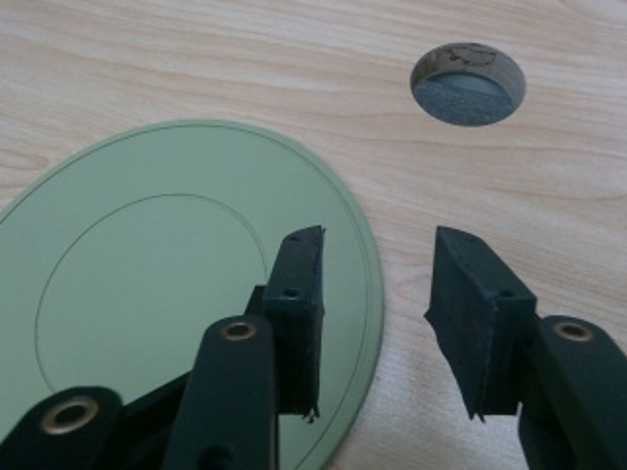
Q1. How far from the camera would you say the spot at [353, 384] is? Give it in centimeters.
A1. Roughly 13.6 cm.

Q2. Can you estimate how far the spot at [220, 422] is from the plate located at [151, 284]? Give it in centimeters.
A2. Roughly 11.7 cm.

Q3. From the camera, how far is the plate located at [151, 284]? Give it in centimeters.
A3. Roughly 16.1 cm.

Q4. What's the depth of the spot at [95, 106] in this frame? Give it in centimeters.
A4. Roughly 20.6 cm.

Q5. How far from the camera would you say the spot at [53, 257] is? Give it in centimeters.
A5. Roughly 17.2 cm.

